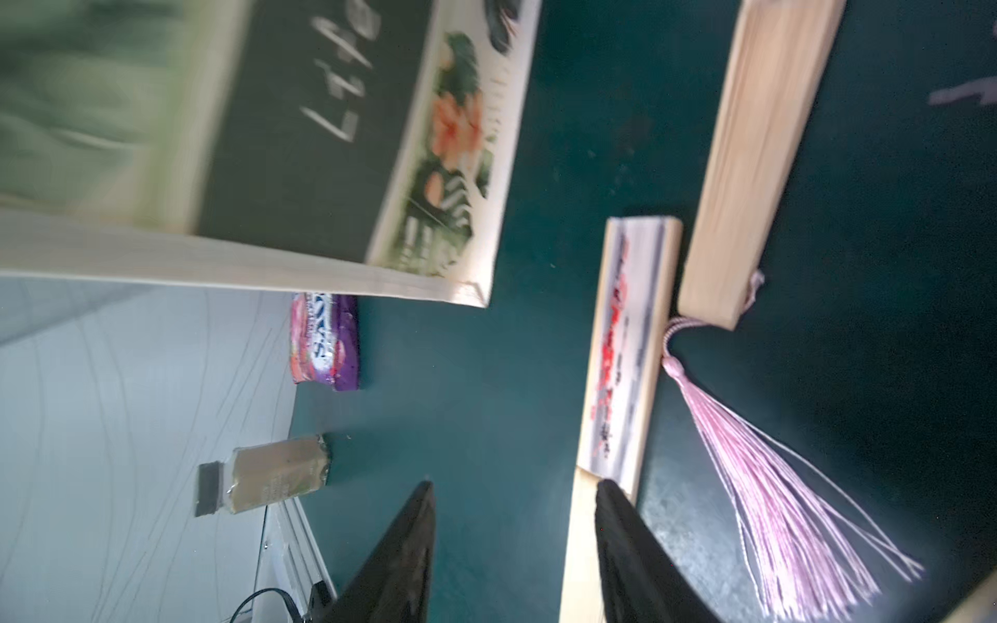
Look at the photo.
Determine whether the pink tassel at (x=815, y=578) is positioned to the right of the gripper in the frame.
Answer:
Yes.
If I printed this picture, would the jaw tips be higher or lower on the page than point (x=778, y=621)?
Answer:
Higher.
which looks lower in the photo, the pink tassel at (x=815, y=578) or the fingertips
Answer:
The pink tassel at (x=815, y=578).
